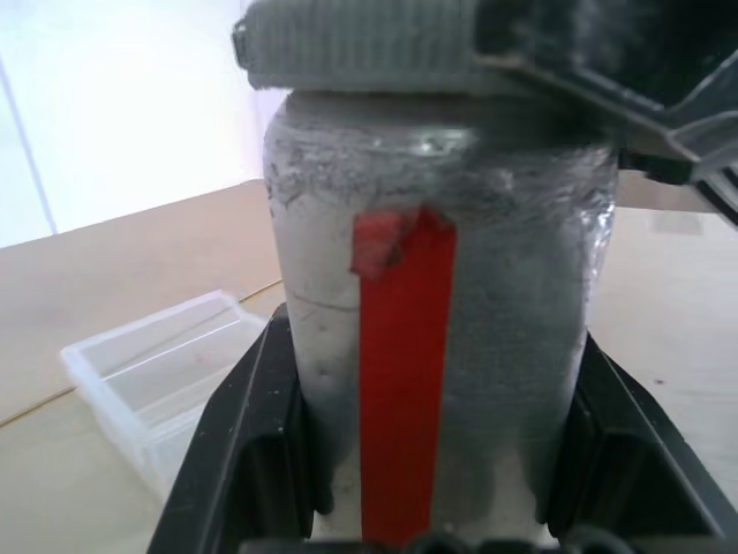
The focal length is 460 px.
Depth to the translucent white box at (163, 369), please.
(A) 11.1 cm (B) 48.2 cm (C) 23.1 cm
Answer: (C) 23.1 cm
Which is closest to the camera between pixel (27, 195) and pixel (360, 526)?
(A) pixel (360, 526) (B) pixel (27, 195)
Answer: (A) pixel (360, 526)
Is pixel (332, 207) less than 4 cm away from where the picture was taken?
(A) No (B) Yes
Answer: (A) No
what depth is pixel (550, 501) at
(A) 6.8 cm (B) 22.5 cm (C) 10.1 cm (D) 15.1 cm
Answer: (A) 6.8 cm
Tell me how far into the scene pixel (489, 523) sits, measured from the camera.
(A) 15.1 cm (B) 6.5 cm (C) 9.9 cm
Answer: (B) 6.5 cm
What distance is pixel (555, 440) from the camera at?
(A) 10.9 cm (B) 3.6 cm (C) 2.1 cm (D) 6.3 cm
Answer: (D) 6.3 cm
